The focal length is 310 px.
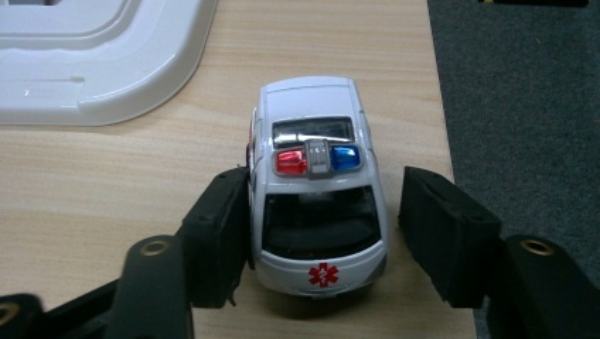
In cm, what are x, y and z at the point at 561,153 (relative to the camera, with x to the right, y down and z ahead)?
(67.5, -4.1, 78.7)

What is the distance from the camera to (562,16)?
1003 mm

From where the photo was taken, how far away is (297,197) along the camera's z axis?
0.260 ft

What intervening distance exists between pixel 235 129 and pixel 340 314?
0.080m

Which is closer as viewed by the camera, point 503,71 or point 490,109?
point 490,109

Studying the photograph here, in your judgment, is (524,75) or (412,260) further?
(524,75)

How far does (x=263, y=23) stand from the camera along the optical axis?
154 millimetres

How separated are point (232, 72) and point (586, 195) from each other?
94.7 cm

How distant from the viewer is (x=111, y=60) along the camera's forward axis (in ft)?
0.454

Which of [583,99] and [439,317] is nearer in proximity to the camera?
[439,317]

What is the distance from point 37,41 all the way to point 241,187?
13.4cm

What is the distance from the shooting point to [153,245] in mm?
62

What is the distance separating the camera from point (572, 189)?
746 millimetres

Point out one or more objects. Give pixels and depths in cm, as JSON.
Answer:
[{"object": "white lid", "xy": [106, 64], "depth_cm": 12.8}, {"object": "small white toy ambulance", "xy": [316, 185], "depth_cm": 7.7}, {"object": "desk", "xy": [106, 191], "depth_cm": 11.7}]

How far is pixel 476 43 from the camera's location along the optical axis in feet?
3.157

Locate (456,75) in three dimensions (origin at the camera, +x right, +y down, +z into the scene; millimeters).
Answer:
(464, -277, 905)

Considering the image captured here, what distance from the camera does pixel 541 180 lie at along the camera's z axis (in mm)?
758

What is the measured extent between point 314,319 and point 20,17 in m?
0.186
